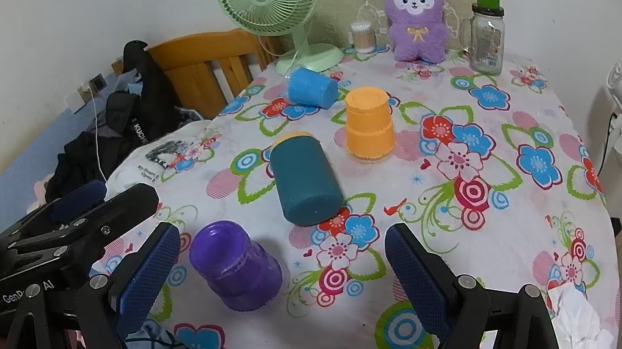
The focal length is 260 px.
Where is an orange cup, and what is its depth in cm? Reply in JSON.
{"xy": [368, 115], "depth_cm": 29.2}
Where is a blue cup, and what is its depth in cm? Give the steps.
Position in the image: (311, 87)
Opposite edges: (288, 83), (337, 92)
Span in pixels = √((337 − 288)² + (92 − 83)²) = 50 px
Actual span ≈ 8.8 cm
Distance = focal length × actual span ÷ span in pixels = 260 × 8.8 ÷ 50 = 45.8 cm
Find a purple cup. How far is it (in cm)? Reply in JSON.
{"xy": [237, 268], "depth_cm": 18.6}
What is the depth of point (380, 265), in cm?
22.5
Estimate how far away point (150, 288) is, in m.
0.079
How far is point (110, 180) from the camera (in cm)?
62.1
